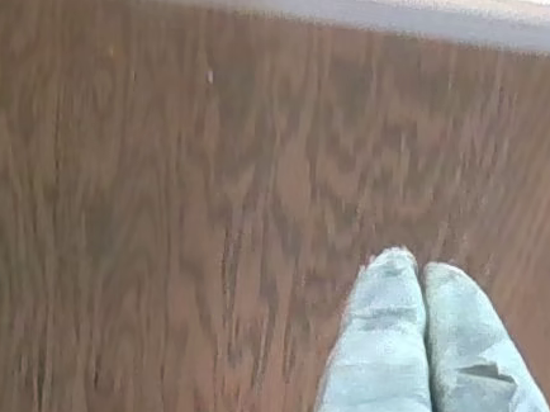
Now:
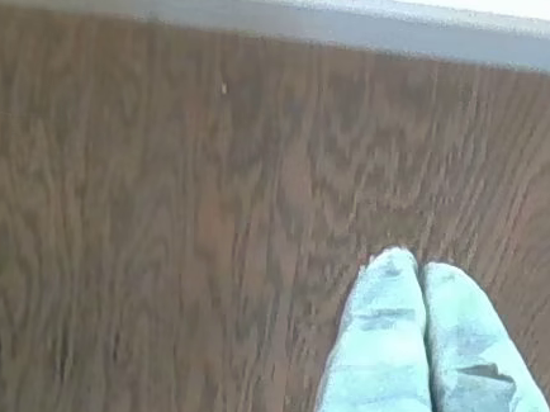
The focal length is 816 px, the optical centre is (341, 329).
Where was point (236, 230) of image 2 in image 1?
[226, 241]
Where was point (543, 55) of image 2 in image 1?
out of view
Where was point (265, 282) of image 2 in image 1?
[259, 300]
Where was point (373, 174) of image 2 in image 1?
[380, 177]
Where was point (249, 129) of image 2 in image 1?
[239, 125]
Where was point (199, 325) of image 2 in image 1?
[187, 347]
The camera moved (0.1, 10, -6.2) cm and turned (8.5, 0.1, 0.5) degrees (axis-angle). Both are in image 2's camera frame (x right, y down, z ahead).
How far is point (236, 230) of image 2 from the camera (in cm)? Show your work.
Match in image 1: (226, 241)
Lens distortion: small
Without the rotation = (226, 241) rotated by (-8.5, -0.1, -0.5) degrees = (225, 363)
Disparity in y = 363 - 230 = 133 px
Pixels from centre = 363 - 329 = 34 px
Depth = (focal length · move down - pixels from centre · move ahead) / disparity = (816 · 10 - 34 · (-6.2)) / 133 = (8160 - (-210.8)) / 133 = 8370.8 / 133 = 62.9 cm
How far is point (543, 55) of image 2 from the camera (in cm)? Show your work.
Match in image 1: out of view, so can't triangulate
Estimated depth ≈ 63.1 cm
